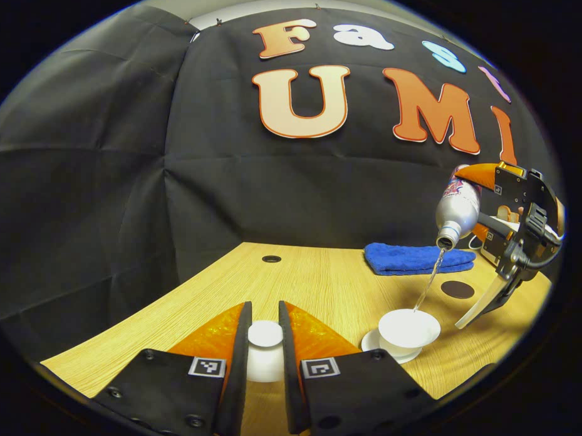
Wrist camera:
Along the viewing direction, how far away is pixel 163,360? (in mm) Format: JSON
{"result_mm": 50}
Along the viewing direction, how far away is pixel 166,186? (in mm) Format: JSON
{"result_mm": 594}
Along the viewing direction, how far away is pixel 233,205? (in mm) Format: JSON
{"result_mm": 650}
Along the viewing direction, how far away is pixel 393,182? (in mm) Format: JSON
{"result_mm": 558}
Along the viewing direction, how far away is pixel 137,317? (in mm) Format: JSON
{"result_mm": 212}
